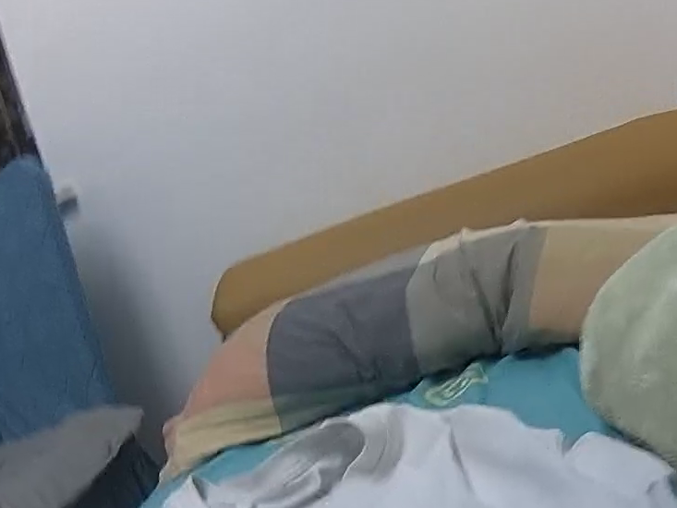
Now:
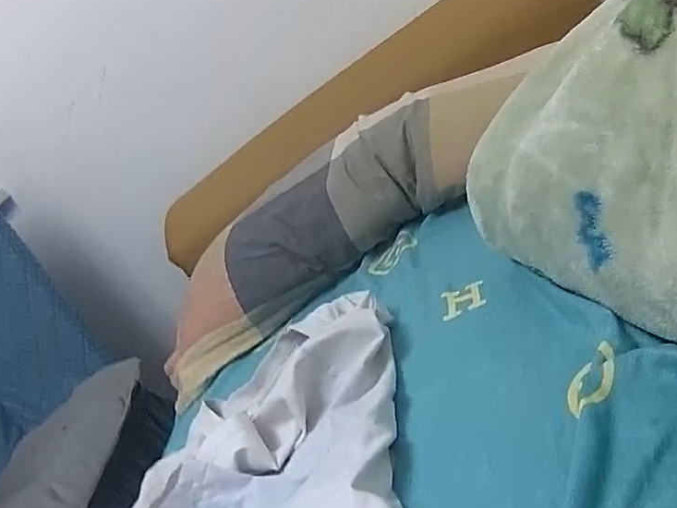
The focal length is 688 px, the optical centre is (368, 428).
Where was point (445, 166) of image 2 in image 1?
[546, 305]
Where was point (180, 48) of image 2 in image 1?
[298, 104]
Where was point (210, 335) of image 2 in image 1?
[224, 408]
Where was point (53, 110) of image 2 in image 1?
[149, 123]
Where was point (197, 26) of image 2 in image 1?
[323, 87]
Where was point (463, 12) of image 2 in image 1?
[599, 158]
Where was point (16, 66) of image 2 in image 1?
[130, 64]
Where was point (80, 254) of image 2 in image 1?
[124, 282]
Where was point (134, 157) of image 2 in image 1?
[212, 201]
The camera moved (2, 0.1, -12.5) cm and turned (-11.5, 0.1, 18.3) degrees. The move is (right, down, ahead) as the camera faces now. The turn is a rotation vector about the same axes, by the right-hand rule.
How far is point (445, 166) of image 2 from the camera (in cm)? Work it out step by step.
In image 1: (546, 305)
Lens distortion: too large to triangulate
Estimated depth ~ 74.7 cm
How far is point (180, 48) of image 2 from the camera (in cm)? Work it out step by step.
In image 1: (298, 104)
Lens distortion: too large to triangulate
Estimated depth ~ 108.4 cm
